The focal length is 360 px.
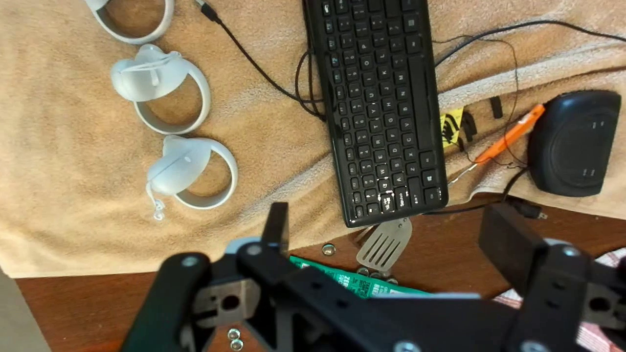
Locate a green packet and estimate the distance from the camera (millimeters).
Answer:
[356, 281], 525 millimeters

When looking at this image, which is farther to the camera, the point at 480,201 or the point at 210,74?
the point at 480,201

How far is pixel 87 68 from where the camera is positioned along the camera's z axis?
44.7 cm

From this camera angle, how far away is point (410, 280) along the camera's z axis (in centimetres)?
54.4

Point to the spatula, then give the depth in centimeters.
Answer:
[386,245], 52.2 centimeters

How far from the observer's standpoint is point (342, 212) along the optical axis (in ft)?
1.51

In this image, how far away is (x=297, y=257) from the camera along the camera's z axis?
0.52 metres

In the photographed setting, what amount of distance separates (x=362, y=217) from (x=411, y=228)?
0.10 metres

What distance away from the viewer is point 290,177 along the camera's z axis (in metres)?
0.49

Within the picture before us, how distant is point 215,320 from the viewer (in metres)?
0.11

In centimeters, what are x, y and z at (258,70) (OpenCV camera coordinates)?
(-7.2, -13.5, 45.2)

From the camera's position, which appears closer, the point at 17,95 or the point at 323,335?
the point at 323,335

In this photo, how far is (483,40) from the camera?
448mm

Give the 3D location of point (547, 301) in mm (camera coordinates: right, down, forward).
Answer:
(55, 30, 86)

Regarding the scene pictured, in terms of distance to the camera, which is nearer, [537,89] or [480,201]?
[537,89]

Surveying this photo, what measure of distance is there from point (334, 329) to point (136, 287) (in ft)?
1.80

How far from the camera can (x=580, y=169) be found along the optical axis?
17.89 inches

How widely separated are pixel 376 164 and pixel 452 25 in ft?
0.64

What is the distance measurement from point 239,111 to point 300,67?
9.5cm
